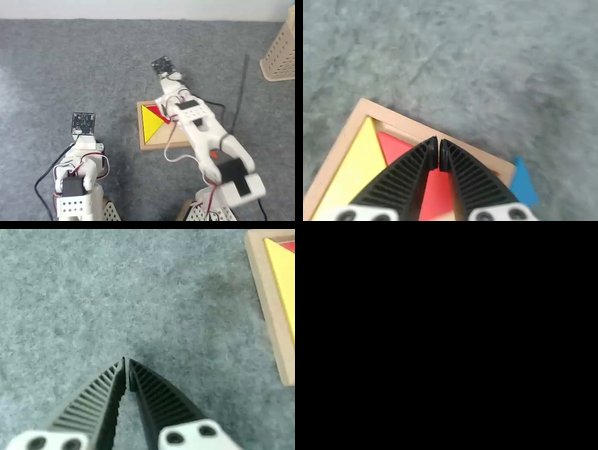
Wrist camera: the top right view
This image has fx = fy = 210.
What distance is there between the grey carpet at <510, 55> and the large flat yellow triangle at <359, 171>?
=> 144 millimeters
the large flat yellow triangle at <359, 171> further than 56 millimeters from cam
Write 1 for yes and 0 for no.
=> 1
From where this photo was taken, how far away is the square wooden tray at <354, 125>?
=> 146 millimeters
Report the point-to-point distance between the point at <318, 88> and the square wooden tray at <354, 125>.
=> 44 millimeters
How much distance separates the camera from the grey carpet at <510, 55>?
=> 174 millimeters
Looking at this photo, is the point at <452, 28> or the point at <378, 141> farther from where the picture was taken?
=> The point at <452, 28>
Tell me the distance from the viewpoint to the point at <383, 25>.
=> 169 millimeters
Tell me how far into the scene the point at <399, 120> sits, measured from the camera.
=> 149 millimeters
